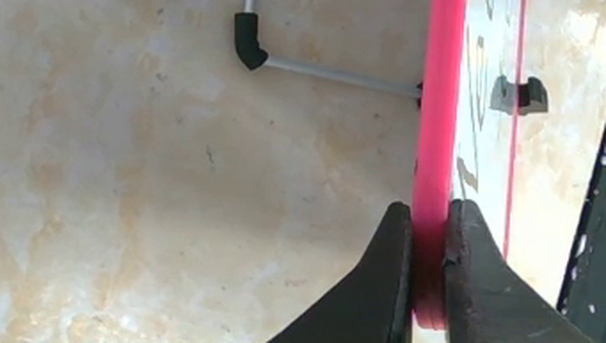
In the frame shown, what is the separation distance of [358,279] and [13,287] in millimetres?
237

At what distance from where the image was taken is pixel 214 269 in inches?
13.67

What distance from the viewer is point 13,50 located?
0.312 metres

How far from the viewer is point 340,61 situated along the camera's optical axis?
0.382 m

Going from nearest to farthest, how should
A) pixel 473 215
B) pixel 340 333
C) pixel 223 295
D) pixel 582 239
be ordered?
1. pixel 340 333
2. pixel 473 215
3. pixel 223 295
4. pixel 582 239

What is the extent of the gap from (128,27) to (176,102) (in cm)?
3.7

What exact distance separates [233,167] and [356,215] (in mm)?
68

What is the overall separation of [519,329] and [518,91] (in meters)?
0.334

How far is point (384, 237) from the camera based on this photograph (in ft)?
0.400

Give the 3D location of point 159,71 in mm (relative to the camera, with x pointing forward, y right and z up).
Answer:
(339, -59, 43)

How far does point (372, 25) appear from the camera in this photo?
391 mm

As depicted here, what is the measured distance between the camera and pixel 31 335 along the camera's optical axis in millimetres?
313

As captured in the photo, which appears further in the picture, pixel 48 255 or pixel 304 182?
pixel 304 182

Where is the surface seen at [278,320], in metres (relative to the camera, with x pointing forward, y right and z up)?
(0.360, -0.010, -0.067)

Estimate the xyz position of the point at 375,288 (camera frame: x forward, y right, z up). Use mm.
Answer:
(99, 10, -15)

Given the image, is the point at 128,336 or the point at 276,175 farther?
the point at 276,175

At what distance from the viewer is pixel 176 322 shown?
1.110 ft

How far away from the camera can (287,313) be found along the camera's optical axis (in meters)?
0.362

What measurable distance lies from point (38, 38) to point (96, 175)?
0.058 meters

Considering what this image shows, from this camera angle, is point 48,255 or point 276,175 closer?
point 48,255

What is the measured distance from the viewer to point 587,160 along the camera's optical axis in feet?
1.524

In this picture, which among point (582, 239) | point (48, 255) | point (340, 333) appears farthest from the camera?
point (582, 239)

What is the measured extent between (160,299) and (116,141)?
0.068m
